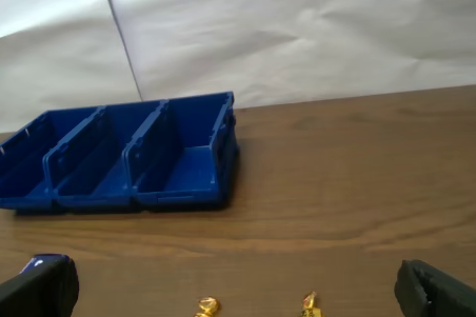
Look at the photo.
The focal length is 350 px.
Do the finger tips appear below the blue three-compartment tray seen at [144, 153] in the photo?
yes
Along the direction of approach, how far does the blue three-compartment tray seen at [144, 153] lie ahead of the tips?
27.7 cm
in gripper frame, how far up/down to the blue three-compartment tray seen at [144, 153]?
11.4 cm down
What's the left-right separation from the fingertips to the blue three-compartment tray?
11.6 cm to the left
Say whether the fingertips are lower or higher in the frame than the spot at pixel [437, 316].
higher
